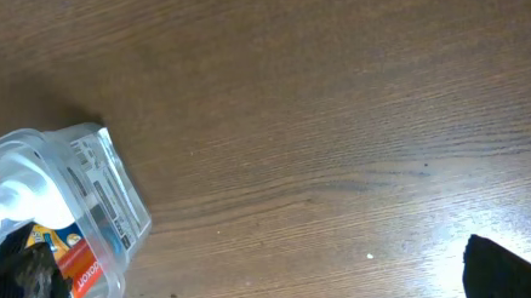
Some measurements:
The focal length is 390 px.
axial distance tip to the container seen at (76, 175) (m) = 0.153
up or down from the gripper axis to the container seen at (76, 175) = down
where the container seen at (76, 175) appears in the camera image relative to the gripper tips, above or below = above
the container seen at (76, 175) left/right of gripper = left
